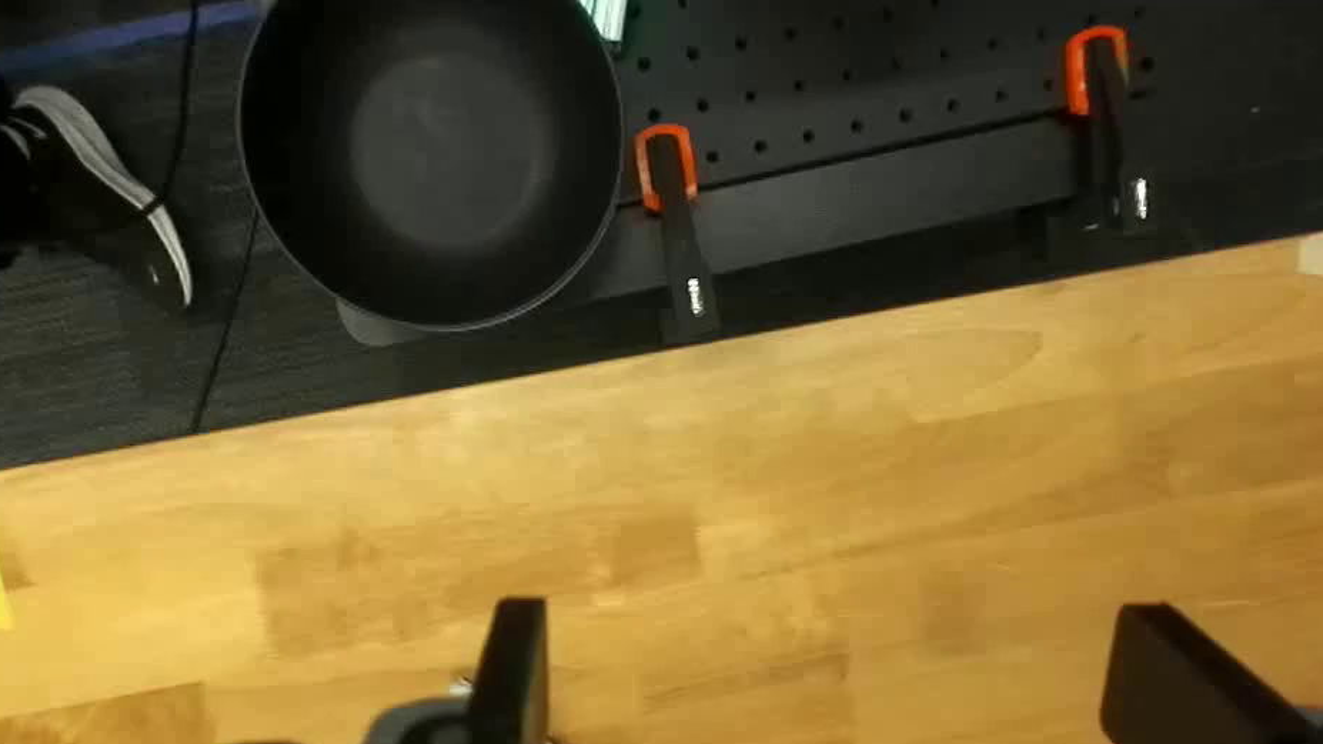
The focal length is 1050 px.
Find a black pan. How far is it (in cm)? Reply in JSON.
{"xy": [433, 144], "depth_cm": 65.2}
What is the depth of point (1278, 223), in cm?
147.1
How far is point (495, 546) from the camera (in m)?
0.650
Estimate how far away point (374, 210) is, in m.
0.655
